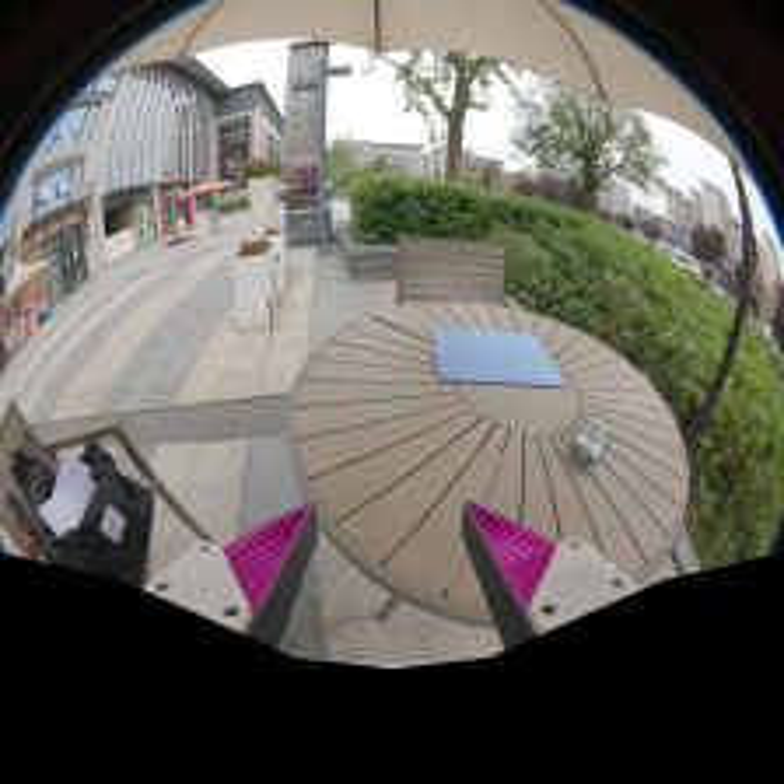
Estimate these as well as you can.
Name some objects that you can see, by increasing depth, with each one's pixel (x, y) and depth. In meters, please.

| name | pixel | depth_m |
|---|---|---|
| small glass jar | [589, 446] | 0.363 |
| blue rectangular mat | [463, 355] | 0.547 |
| brown wooden chair | [428, 267] | 1.212 |
| white planter | [253, 274] | 2.085 |
| white planter | [281, 271] | 2.809 |
| white planter | [260, 190] | 4.031 |
| green tree | [337, 159] | 4.170 |
| white planter | [201, 225] | 5.699 |

